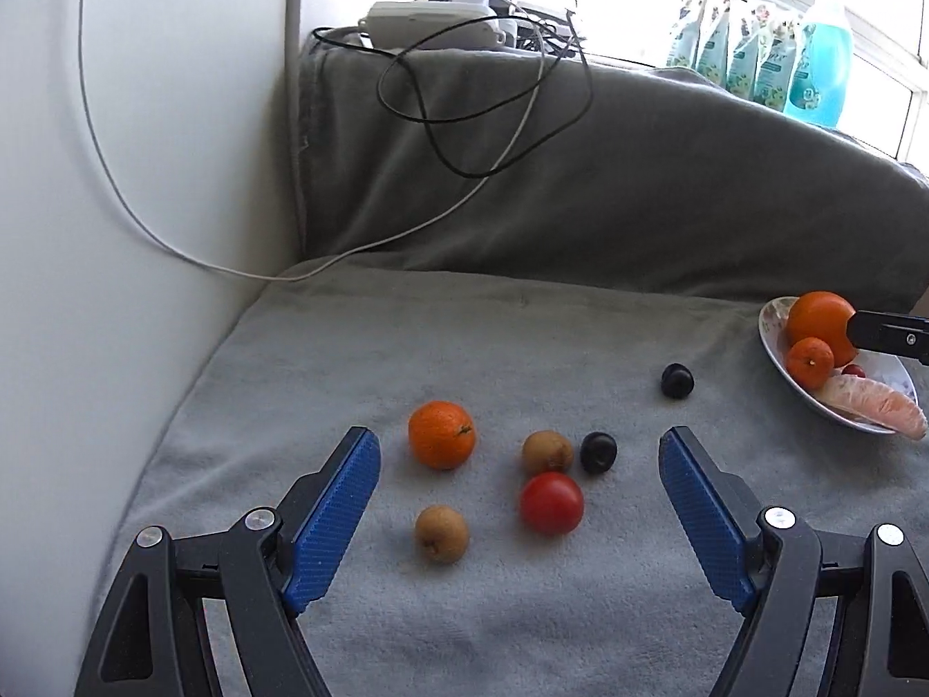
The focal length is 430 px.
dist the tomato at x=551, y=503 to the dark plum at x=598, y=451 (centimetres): 4.8
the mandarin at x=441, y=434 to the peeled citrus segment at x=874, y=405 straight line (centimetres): 31.8
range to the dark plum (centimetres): 22.3
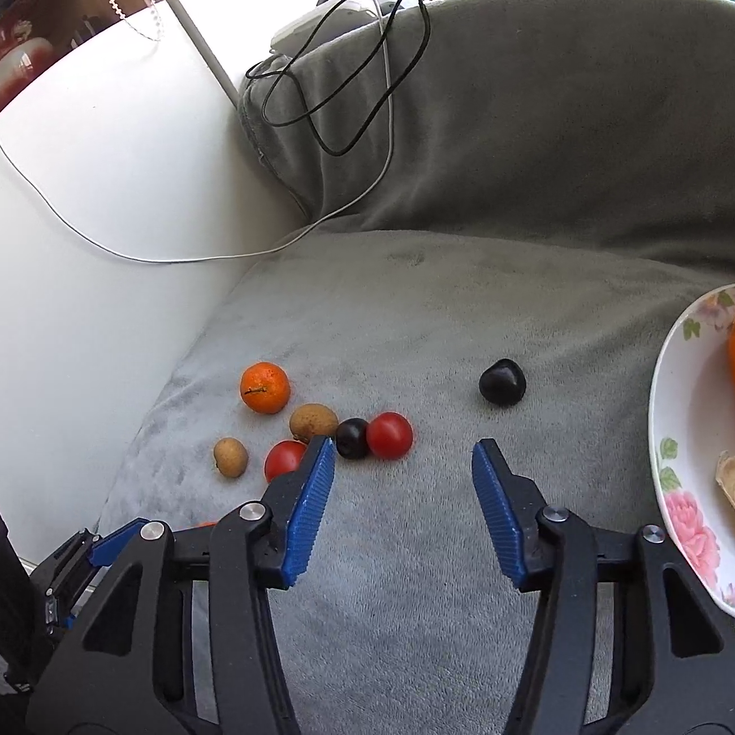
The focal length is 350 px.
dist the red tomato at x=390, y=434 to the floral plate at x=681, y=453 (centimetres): 14.4
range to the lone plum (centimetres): 17.4
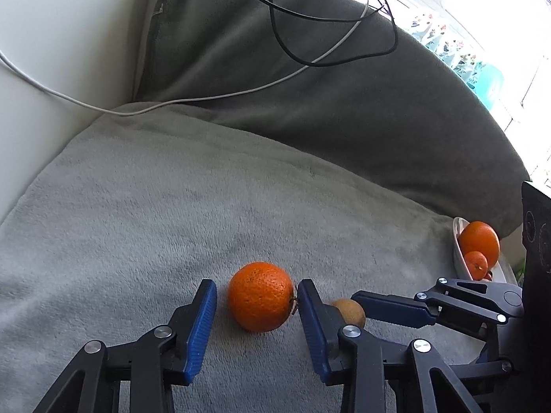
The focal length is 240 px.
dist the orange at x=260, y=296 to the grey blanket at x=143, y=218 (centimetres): 9.0
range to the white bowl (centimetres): 20.5
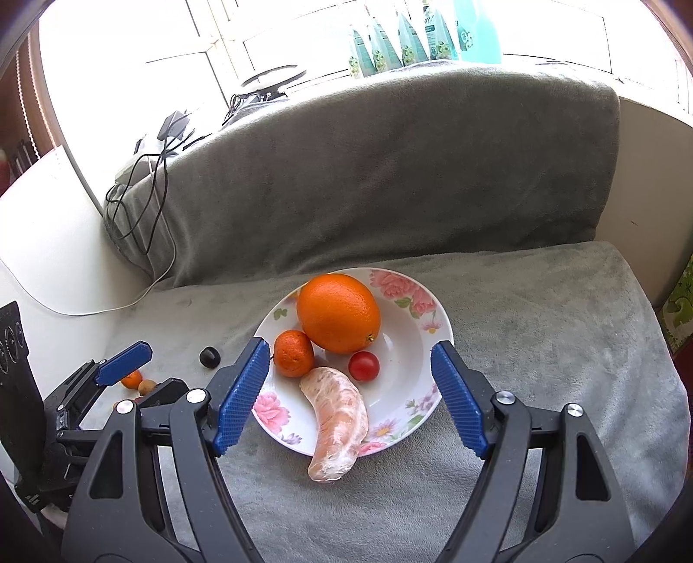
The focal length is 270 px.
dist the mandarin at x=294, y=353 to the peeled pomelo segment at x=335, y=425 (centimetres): 7.4
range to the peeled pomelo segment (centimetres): 14.7
